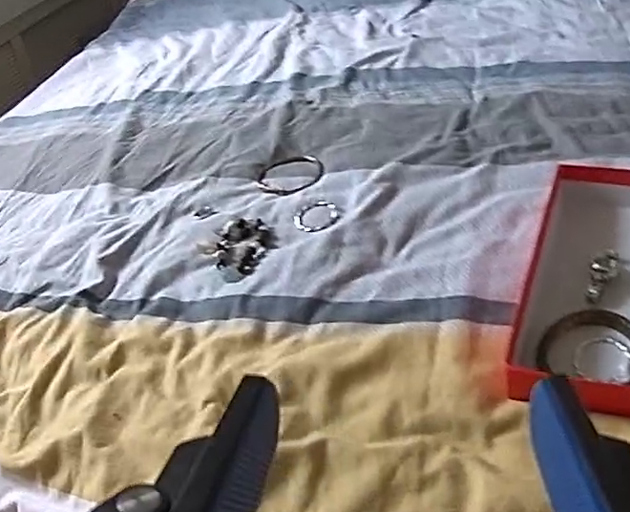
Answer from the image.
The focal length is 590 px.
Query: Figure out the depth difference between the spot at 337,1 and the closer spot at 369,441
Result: about 77.0 cm
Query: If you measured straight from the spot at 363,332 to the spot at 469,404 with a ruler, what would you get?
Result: about 9.9 cm
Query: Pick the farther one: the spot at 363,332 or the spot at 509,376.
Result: the spot at 363,332
